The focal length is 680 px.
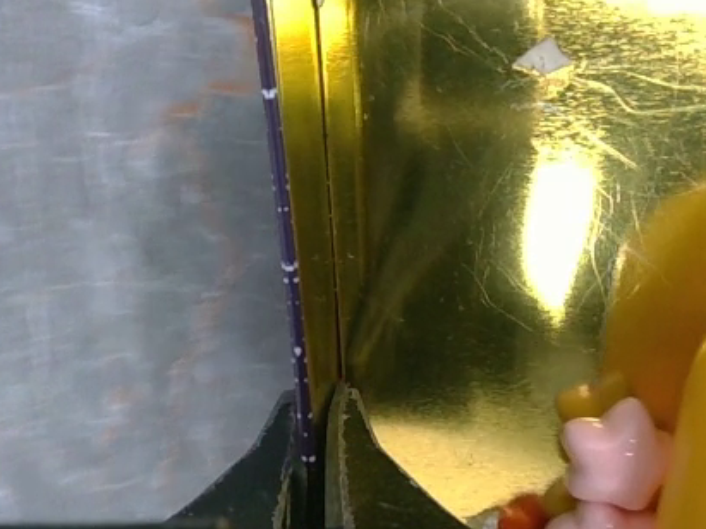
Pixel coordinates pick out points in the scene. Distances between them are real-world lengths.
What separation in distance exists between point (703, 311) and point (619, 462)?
0.122ft

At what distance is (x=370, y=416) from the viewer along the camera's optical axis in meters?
0.156

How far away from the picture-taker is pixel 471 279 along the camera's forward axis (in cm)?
14.5

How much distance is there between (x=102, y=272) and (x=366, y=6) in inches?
3.45

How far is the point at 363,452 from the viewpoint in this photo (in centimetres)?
10.4

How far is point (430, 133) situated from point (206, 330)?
0.232 ft

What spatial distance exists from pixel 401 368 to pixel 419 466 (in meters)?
0.025

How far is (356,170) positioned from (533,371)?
59mm

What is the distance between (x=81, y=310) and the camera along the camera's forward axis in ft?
0.552

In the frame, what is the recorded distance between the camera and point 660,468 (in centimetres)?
14.7

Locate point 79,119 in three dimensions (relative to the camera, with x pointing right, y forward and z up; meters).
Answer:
(-0.063, 0.155, 0.033)

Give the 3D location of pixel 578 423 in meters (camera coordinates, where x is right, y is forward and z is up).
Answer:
(0.051, 0.151, -0.036)

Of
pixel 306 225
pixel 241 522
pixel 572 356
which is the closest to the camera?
pixel 241 522

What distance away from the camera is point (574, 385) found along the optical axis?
0.491 feet

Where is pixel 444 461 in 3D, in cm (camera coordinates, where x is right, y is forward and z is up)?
(2.1, 15.7, -4.7)

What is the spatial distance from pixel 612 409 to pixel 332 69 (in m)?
0.095

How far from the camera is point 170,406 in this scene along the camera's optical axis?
171 millimetres

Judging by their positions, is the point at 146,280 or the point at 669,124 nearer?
the point at 669,124

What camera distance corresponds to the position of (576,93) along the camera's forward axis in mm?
134

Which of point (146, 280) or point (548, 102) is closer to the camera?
point (548, 102)

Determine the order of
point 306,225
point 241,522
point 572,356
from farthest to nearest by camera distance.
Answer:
point 572,356 → point 306,225 → point 241,522

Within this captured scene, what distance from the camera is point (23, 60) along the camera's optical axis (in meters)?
0.154
